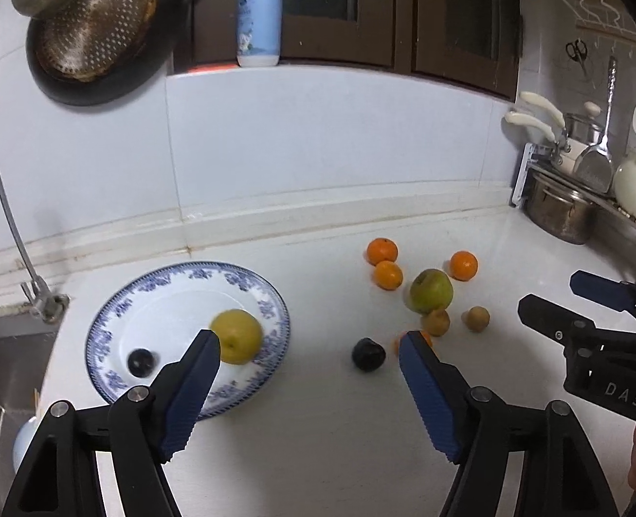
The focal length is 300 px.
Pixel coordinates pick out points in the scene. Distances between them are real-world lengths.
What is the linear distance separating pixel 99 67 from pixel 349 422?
436 mm

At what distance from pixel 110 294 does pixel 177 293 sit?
104mm

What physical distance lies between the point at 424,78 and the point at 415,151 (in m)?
0.158

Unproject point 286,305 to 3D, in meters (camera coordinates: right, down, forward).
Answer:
(-0.034, 0.052, 0.326)

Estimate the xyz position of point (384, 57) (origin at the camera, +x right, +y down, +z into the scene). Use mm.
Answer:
(118, -350, 426)

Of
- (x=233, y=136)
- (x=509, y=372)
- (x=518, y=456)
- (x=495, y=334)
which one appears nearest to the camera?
(x=518, y=456)

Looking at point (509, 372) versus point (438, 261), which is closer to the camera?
point (509, 372)

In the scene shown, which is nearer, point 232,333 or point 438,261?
point 232,333

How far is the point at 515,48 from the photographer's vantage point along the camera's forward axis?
477mm

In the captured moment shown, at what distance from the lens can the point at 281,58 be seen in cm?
37.9

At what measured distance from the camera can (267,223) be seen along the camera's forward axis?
436 millimetres

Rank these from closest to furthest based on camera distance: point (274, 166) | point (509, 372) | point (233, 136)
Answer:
1. point (509, 372)
2. point (233, 136)
3. point (274, 166)

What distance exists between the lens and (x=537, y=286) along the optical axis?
1.198 ft

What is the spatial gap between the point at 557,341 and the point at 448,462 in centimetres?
13.4

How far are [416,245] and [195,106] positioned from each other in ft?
1.229

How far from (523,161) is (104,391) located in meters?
0.823

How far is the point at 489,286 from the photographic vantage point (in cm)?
36.5

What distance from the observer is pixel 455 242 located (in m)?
0.462

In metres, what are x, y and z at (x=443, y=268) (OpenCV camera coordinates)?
(0.176, 0.015, 0.395)

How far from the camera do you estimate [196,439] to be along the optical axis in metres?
0.186

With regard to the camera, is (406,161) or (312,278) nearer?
(312,278)

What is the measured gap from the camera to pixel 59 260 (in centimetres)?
33.0

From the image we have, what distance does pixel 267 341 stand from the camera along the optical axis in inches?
10.57
